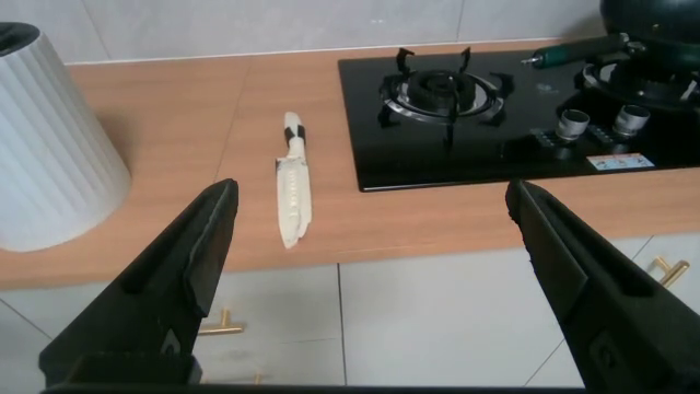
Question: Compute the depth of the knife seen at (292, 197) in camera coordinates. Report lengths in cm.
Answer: roughly 41.5 centimeters

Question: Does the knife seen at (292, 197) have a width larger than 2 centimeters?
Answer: yes

